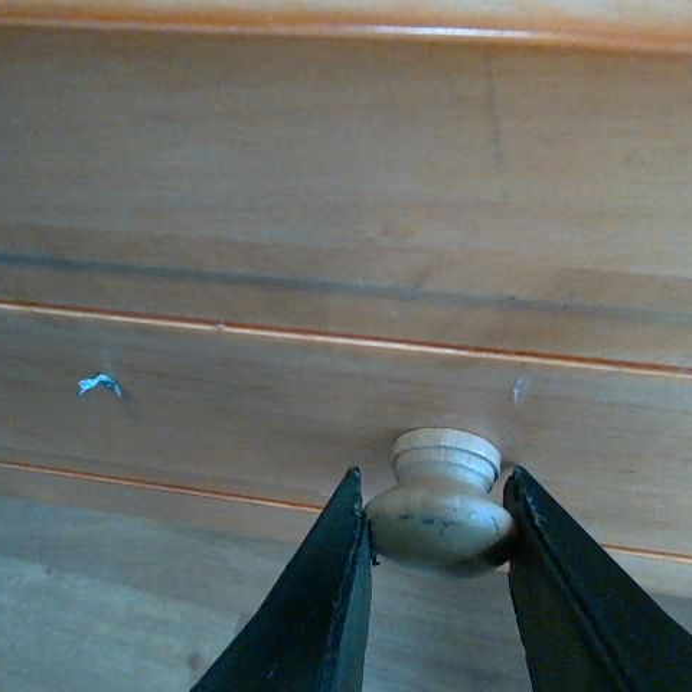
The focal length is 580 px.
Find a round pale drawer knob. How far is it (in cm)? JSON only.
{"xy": [441, 505], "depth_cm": 8.2}
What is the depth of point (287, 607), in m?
0.07
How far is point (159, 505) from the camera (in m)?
0.17
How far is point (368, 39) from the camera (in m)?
0.05
